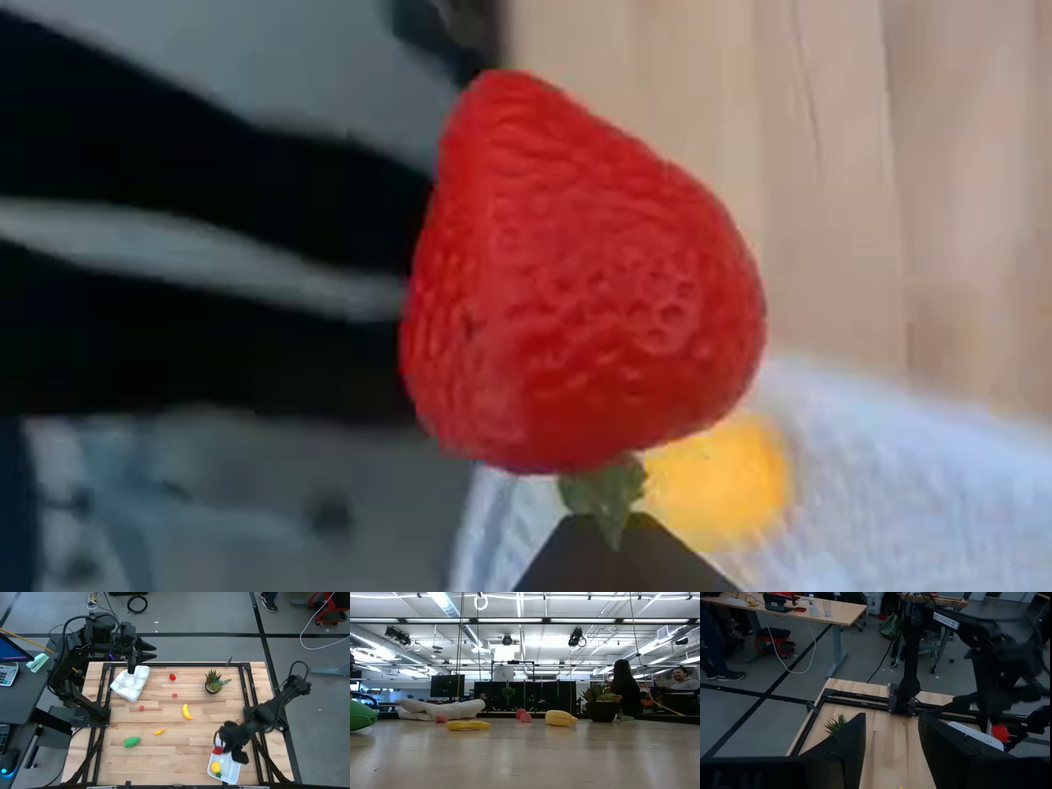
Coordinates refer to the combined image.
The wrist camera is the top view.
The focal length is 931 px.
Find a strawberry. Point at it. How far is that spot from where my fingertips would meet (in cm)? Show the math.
Where the fingertips would meet: pixel (613, 541), depth ~ 10.9 cm
Strawberry: pixel (577, 277), depth ~ 8.5 cm
Forward = object depth - fingertip depth = 8.5 - 10.9 = -2.4 cm
Right of the fingertips ~ -0.6 cm
Down from the fingertips ~ -2.8 cm
Total distance = sqrt(forward**2 + right**2 + down**2) = sqrt((-2.4)**2 + (-0.6)**2 + (-2.8)**2) = 3.7 cm
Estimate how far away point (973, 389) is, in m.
0.300
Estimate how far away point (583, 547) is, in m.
0.094
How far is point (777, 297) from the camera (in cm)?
32.9
